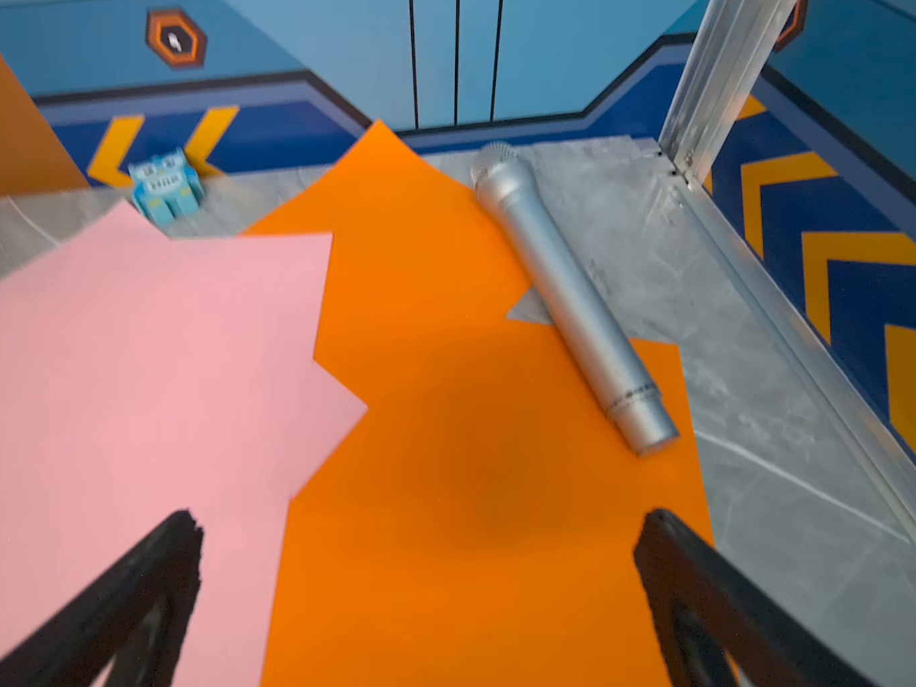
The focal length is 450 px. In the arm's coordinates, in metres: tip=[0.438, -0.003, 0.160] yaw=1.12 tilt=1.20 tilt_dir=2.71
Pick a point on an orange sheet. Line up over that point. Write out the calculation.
Orange sheet: pixel (458, 572)
Where the gripper would land: (437, 629)
Error right in the picture ≈ 0.011 m
Error up in the picture ≈ 0.022 m
Picture right, in the arm's axes = (cos(yaw), sin(yaw)) = (cos(1.12), sin(1.12)) = (0.436, 0.900)
Picture up, in the arm's axes = (-sin(yaw), cos(yaw)) = (-0.900, 0.436)
Move = error right × picture right + error up × picture up = 0.011 × (0.436, 0.900) + 0.022 × (-0.900, 0.436) = (-0.015, 0.019) m
New position = tip + move = (0.438, -0.003) + (-0.015, 0.019) = (0.423, 0.016) m
Length of the move = √((-0.015)² + 0.019²) = 0.024 m
Lined up before moving (within 0.02 m)? 0.024 ≥ 0.02, so no
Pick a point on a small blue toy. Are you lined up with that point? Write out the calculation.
Small blue toy: pixel (169, 185)
Where the gripper would land: (437, 629)
Error right in the picture ≈ -0.229 m
Error up in the picture ≈ 0.290 m
Picture right, in the arm's axes = (cos(yaw), sin(yaw)) = (cos(1.12), sin(1.12)) = (0.436, 0.900)
Picture up, in the arm's axes = (-sin(yaw), cos(yaw)) = (-0.900, 0.436)
Move = error right × picture right + error up × picture up = -0.229 × (0.436, 0.900) + 0.290 × (-0.900, 0.436) = (-0.361, -0.080) m
New position = tip + move = (0.438, -0.003) + (-0.361, -0.080) = (0.077, -0.083) m
Length of the move = √((-0.361)² + (-0.080)²) = 0.370 m
Lined up (within 0.02 m)? 0.370 ≥ 0.02, so no
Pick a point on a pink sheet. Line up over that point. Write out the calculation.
Pink sheet: pixel (119, 391)
Where the gripper would land: (437, 629)
Error right in the picture ≈ -0.204 m
Error up in the picture ≈ 0.116 m
Picture right, in the arm's axes = (cos(yaw), sin(yaw)) = (cos(1.12), sin(1.12)) = (0.436, 0.900)
Picture up, in the arm's axes = (-sin(yaw), cos(yaw)) = (-0.900, 0.436)
Move = error right × picture right + error up × picture up = -0.204 × (0.436, 0.900) + 0.116 × (-0.900, 0.436) = (-0.193, -0.133) m
New position = tip + move = (0.438, -0.003) + (-0.193, -0.133) = (0.245, -0.136) m
Length of the move = √((-0.193)² + (-0.133)²) = 0.234 m
Lined up before moving (within 0.02 m)? 0.234 ≥ 0.02, so no
